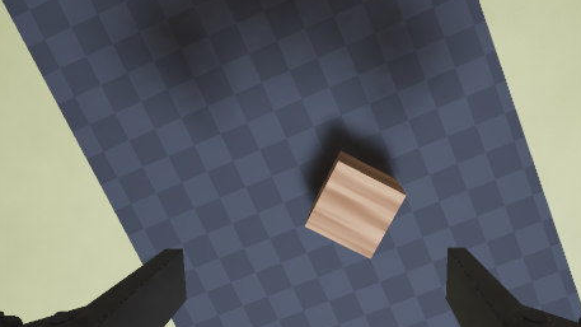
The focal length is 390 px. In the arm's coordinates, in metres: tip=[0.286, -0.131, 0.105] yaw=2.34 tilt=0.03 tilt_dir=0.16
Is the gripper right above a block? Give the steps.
Block: pixel (355, 205)
Spot straight below the gripper: (327, 215)
Gap right in the picture ≈ 0.014 m
Gap up in the picture ≈ 0.006 m
Picture right, in the arm's axes = (cos(yaw), sin(yaw)) = (cos(2.34), sin(2.34)) = (-0.696, 0.718)
Picture up, in the arm's axes = (-sin(yaw), cos(yaw)) = (-0.718, -0.696)
Move = gap right × picture right + gap up × picture up = 0.014 × (-0.696, 0.718) + 0.006 × (-0.718, -0.696) = (-0.014, 0.006) m
Target = tip + move = (0.286, -0.131) + (-0.014, 0.006) = (0.272, -0.125) m
Distance to move = √((-0.014)² + 0.006²) = 0.015 m
Lined up (within 0.02 m)? 0.015 < 0.02, so yes
